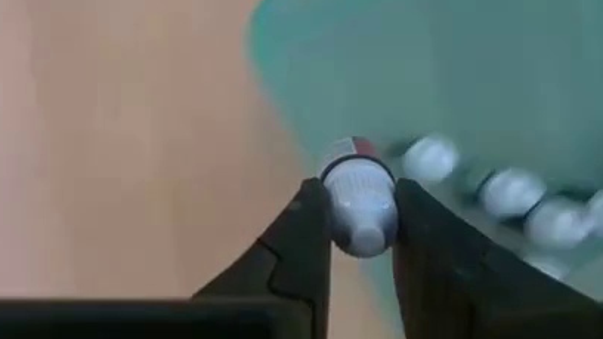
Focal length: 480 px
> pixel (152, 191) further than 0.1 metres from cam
Yes
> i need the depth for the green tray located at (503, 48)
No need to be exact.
About 24 centimetres from the camera.
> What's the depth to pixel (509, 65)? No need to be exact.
It's about 24 centimetres away.
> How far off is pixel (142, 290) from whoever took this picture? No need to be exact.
It's 22 centimetres away.
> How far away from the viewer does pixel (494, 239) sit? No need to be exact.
Looks like 24 centimetres.
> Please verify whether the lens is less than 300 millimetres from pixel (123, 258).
Yes
